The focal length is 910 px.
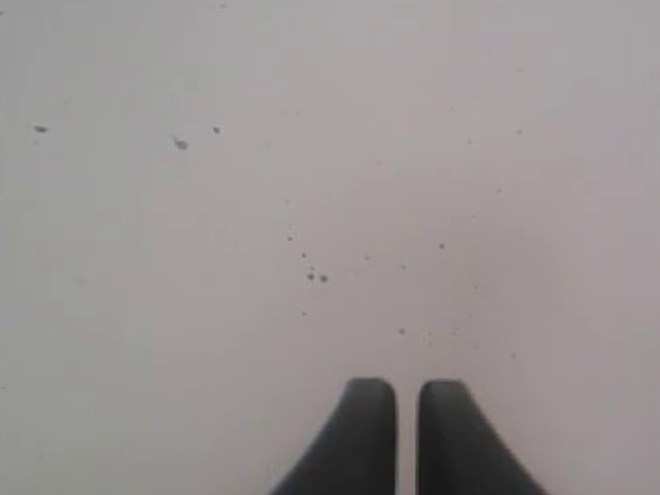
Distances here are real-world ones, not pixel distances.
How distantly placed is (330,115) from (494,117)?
7.1 centimetres

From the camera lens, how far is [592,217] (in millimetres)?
373

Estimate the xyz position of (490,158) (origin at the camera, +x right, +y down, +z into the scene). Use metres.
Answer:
(0.068, -0.038, 0.384)

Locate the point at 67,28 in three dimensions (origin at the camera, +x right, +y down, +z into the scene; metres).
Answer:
(-0.115, -0.097, 0.417)

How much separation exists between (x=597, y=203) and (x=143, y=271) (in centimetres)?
19.5

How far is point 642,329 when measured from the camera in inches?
14.44

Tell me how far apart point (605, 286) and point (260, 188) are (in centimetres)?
15.2

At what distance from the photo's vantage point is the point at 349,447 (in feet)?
0.30

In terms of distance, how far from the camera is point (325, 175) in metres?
0.40

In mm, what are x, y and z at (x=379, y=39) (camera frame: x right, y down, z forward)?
(21, -91, 396)

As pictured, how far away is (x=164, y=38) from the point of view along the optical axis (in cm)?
41.0

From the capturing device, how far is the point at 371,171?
1.284ft

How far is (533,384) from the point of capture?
0.37m

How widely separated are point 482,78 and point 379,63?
1.80 inches

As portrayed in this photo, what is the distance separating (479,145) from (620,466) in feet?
0.47

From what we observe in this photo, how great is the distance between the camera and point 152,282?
1.311ft

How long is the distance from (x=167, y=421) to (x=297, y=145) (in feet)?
0.42

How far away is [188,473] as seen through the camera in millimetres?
389
